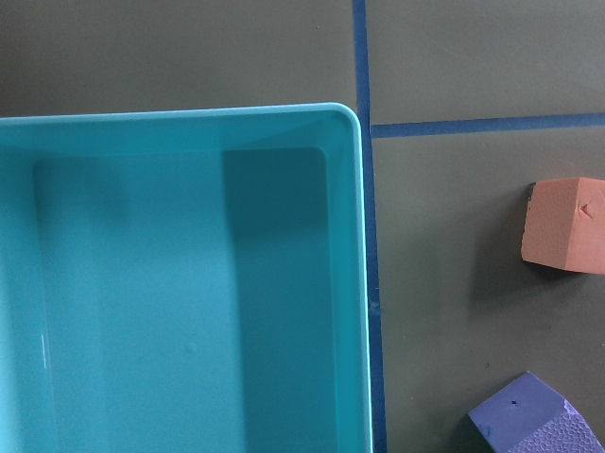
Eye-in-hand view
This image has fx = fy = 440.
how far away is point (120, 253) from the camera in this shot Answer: 33.4 cm.
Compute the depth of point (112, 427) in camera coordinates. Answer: 34.3 cm.
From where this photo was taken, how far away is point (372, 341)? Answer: 34.6 cm.
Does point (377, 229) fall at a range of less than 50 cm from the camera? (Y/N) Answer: Y.
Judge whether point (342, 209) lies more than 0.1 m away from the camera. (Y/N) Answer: Y.
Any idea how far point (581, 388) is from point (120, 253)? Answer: 38.0 cm.
